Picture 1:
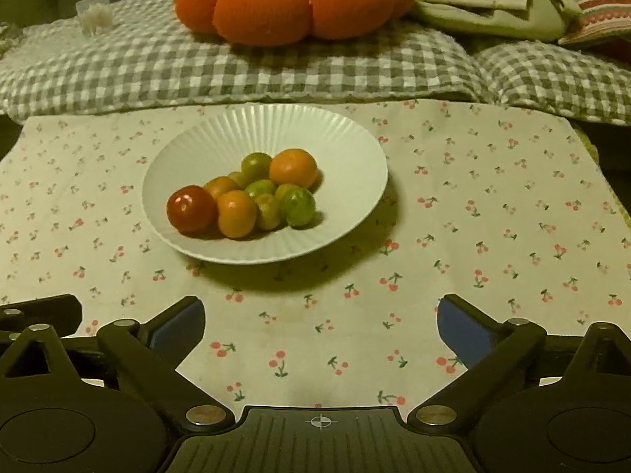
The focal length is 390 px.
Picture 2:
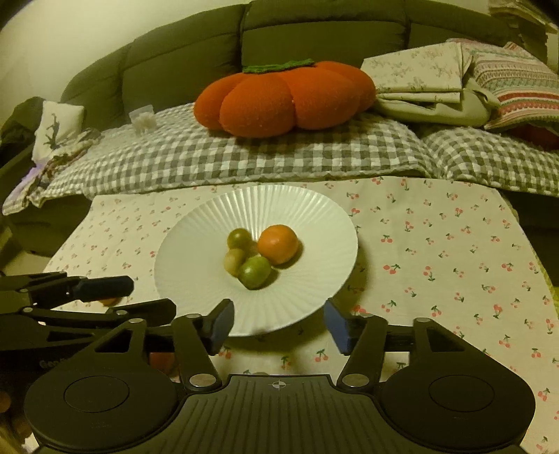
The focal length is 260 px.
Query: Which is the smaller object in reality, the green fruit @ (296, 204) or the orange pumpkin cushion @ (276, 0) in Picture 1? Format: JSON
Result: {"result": "green fruit"}
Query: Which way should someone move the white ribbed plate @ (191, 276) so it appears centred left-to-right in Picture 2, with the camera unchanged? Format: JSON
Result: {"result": "right"}
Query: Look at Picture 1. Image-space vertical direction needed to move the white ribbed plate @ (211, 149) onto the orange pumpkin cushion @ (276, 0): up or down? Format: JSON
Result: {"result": "up"}
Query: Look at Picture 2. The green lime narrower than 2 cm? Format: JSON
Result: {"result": false}
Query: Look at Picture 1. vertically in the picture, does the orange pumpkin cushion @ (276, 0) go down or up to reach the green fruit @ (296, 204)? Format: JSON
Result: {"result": "down"}
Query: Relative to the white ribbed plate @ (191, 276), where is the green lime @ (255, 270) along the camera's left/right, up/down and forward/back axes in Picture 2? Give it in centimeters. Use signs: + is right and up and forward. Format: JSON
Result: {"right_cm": 6.8, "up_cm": 0.9, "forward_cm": -0.7}
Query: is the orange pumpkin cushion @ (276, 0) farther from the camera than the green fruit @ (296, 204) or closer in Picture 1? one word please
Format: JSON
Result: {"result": "farther"}
